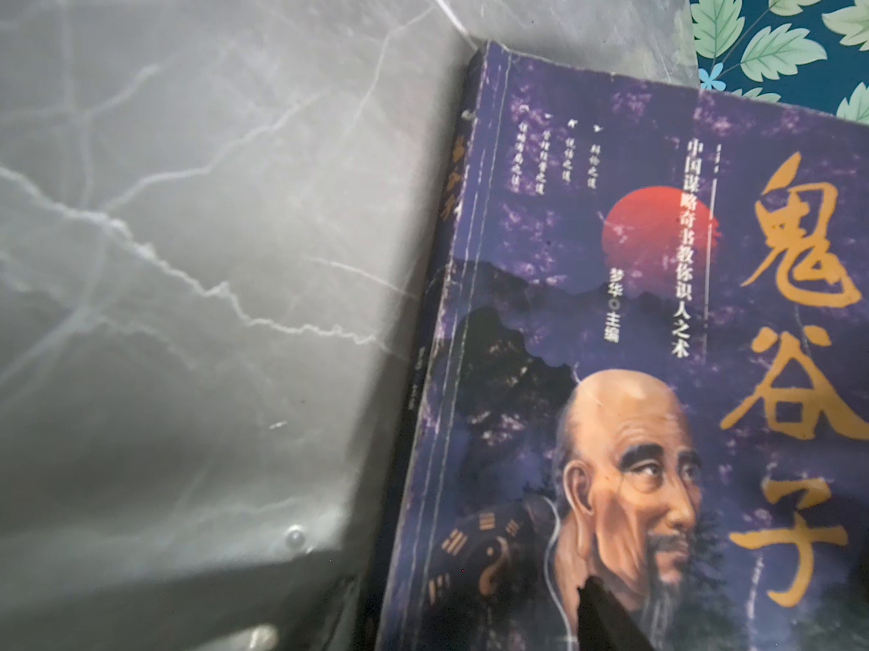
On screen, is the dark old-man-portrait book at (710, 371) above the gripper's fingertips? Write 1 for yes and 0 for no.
1
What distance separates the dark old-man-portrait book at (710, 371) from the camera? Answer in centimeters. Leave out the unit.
11.5
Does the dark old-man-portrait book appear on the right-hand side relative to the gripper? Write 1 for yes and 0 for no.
1
